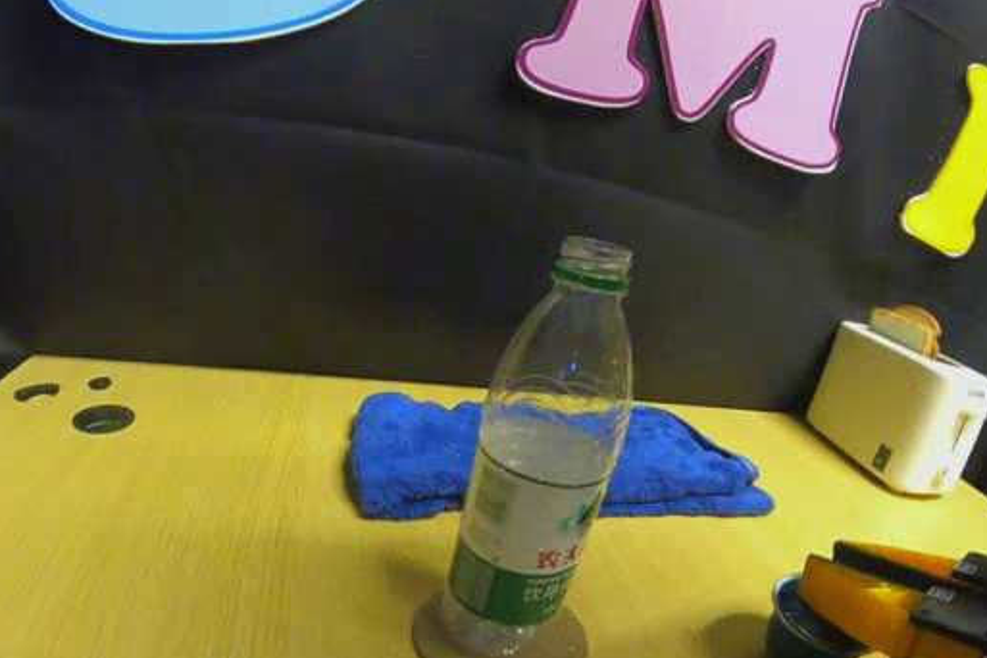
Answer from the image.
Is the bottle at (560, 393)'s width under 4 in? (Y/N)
Y.

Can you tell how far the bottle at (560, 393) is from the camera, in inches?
9.6 in.

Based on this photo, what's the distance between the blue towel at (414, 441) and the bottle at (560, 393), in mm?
235 mm.

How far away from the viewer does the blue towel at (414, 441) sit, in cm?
46.6 cm.

